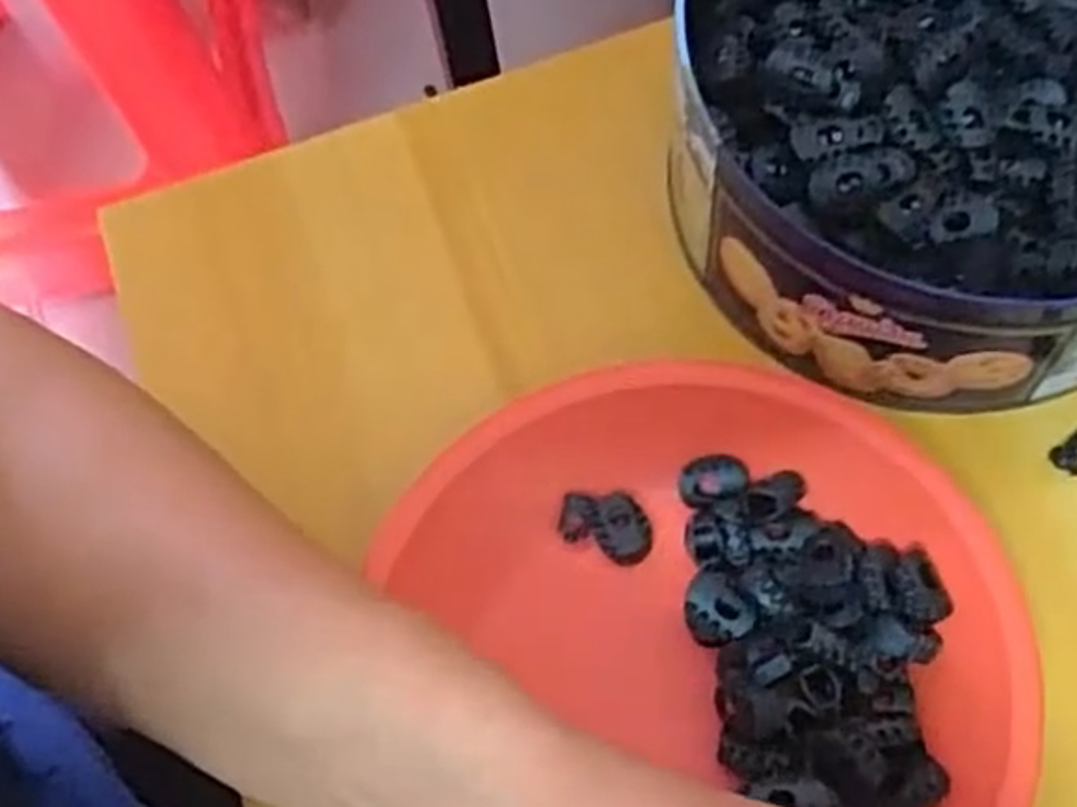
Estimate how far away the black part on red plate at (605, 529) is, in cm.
37.7
